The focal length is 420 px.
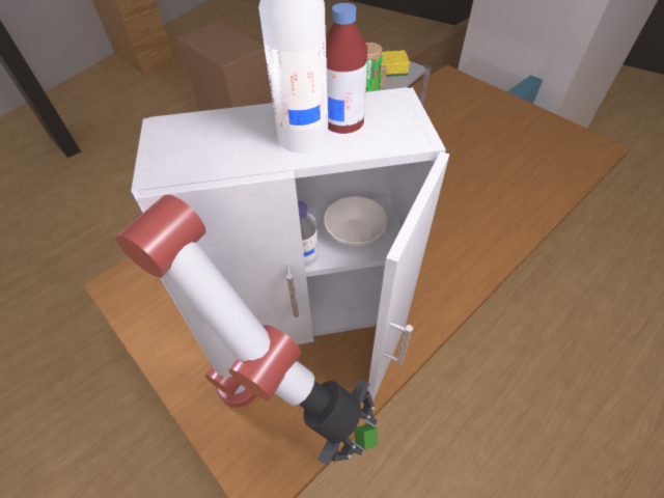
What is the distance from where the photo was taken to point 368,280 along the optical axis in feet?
3.541

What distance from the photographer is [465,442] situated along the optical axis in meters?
1.569

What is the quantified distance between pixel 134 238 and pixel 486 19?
74.12 inches

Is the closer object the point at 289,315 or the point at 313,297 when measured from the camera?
the point at 289,315

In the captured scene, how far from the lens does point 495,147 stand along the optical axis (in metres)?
1.417

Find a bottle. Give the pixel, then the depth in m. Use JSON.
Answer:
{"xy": [346, 72], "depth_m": 0.561}

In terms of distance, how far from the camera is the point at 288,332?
0.935m

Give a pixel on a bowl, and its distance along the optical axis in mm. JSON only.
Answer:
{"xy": [356, 221], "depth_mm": 861}

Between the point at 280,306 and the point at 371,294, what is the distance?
0.293 metres

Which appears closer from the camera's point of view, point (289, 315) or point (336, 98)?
point (336, 98)

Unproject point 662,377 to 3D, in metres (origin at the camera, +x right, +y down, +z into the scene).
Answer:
(1.340, 0.520, 1.707)

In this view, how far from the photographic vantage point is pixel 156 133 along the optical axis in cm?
64.8

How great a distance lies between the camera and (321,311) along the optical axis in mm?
1026

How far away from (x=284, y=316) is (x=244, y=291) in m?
0.135

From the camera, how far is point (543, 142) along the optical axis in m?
1.430

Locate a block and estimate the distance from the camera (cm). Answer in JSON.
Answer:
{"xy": [366, 436], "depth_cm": 65.0}

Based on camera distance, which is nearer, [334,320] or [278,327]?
[278,327]

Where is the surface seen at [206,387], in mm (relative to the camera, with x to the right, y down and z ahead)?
(-277, 307, 933)

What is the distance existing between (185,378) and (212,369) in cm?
16.5

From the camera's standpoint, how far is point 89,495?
1.484 m
